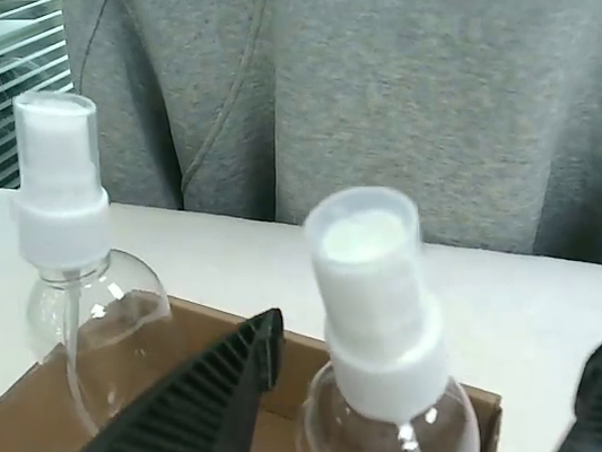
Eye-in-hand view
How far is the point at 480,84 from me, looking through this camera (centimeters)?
approx. 27.2 centimeters
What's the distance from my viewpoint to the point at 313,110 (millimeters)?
approx. 315 millimeters
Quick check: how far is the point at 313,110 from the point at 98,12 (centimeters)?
approx. 20.1 centimeters
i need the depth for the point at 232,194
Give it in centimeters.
approx. 42.2 centimeters
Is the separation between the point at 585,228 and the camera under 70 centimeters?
yes
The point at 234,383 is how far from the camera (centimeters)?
approx. 10.4 centimeters
